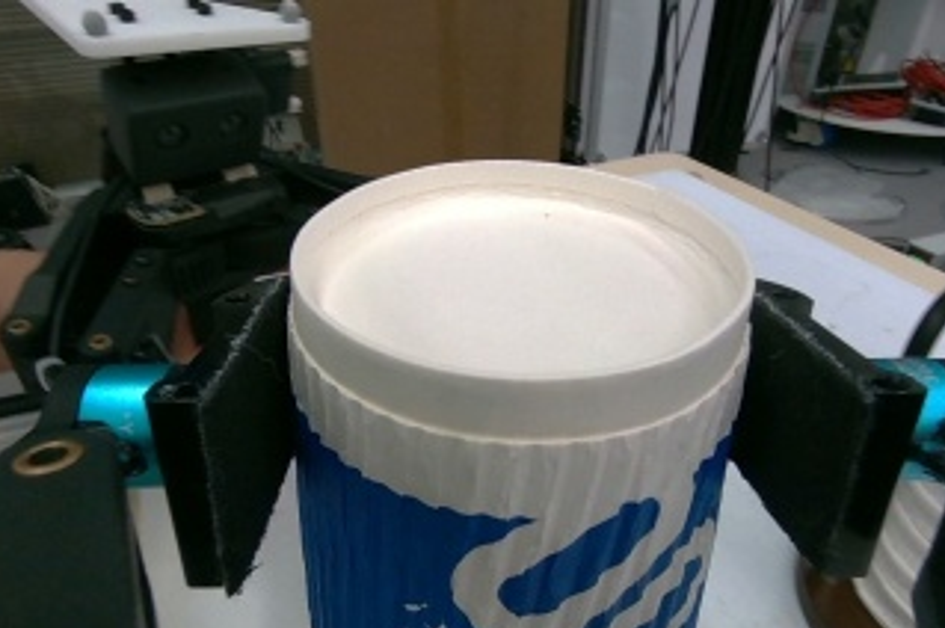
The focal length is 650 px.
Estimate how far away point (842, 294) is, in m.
0.435
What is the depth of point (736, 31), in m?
1.242
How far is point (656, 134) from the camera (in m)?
1.279
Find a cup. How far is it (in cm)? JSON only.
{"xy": [522, 445], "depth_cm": 6.7}
